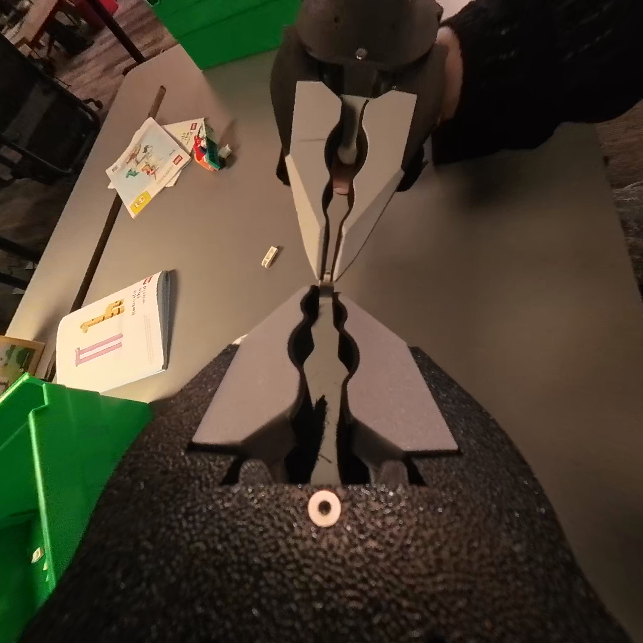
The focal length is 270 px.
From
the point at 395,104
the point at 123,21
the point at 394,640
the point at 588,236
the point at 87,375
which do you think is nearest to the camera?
the point at 394,640

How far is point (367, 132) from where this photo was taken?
137 millimetres

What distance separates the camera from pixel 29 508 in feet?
0.905

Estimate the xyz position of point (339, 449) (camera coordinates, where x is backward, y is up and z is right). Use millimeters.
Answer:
(-201, -96, 13)

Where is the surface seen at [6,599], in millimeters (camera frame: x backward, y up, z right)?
(-241, -248, -281)

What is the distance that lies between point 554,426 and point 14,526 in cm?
49.0

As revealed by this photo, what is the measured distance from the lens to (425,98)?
0.138 meters

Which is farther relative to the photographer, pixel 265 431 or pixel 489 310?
pixel 489 310

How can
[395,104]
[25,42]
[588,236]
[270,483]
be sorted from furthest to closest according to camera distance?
[25,42] → [588,236] → [395,104] → [270,483]

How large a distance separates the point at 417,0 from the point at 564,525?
29.0cm

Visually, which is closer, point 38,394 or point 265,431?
point 265,431

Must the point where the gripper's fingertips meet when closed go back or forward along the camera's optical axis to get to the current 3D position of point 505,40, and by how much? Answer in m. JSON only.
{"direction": "forward", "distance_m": 0.039}

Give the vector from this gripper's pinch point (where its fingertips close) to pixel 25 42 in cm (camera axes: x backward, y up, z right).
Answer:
(-150.4, 170.0, -181.6)

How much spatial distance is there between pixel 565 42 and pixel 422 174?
4.53 inches

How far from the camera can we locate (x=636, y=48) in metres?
0.181

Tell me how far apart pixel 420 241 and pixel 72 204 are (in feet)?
2.054

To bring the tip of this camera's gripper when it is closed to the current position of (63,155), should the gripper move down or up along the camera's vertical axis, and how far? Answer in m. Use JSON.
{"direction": "up", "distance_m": 0.936}

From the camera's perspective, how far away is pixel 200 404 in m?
0.074

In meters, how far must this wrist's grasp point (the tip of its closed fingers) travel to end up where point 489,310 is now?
0.129

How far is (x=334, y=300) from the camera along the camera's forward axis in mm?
134

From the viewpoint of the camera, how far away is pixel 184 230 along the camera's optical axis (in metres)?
0.354

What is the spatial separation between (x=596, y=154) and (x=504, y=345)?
0.545ft

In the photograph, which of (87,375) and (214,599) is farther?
(87,375)

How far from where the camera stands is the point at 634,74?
19.1cm

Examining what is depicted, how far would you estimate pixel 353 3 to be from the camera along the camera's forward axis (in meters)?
0.139

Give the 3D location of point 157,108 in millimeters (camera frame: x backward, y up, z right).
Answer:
(-502, 397, -306)

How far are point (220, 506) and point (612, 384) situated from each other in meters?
0.219
